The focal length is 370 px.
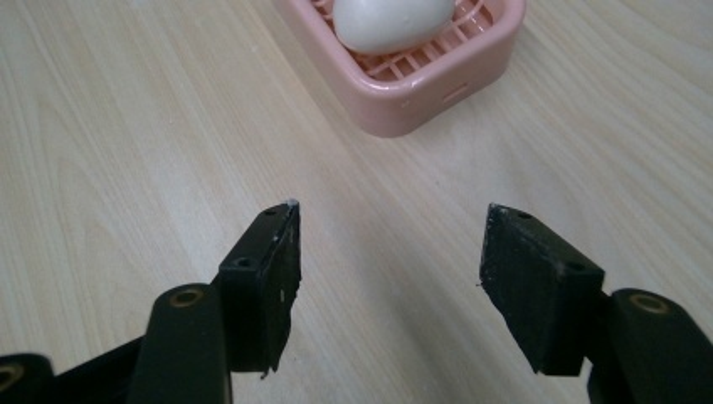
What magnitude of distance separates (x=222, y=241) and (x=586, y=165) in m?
0.171

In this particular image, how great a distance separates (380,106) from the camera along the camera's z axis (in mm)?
152

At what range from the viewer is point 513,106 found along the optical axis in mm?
175

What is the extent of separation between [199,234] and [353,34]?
11.5 cm

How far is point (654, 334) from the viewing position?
57mm

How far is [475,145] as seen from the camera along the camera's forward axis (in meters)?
0.172

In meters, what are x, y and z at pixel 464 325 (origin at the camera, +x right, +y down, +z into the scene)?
(0.045, 0.051, 0.151)

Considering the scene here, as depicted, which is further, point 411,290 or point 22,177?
point 22,177

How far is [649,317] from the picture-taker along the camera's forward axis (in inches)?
2.39

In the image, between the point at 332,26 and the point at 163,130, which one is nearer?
the point at 332,26

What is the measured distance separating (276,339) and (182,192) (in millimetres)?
130

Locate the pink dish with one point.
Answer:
[404, 76]

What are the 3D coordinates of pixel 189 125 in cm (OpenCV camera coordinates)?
(-8.7, -4.0, 19.0)

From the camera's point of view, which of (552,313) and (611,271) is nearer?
(552,313)

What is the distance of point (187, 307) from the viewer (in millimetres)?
63

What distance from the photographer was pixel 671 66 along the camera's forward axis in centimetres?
17.3

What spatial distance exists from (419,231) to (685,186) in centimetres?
11.8

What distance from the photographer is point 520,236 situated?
8.2 cm
